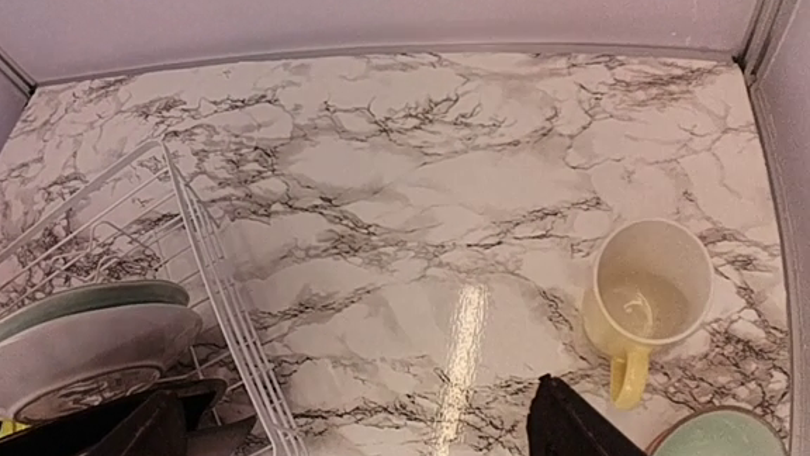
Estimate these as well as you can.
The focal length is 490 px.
A puck slides from the whitish plate at (68, 365) horizontally toward the left border of the image. Will it go over the image's central vertical line?
No.

If the gripper moved sideways into the mug at (646, 301), which side of the gripper, left or right, would lead into the contact, as the camera sees it?
Right.

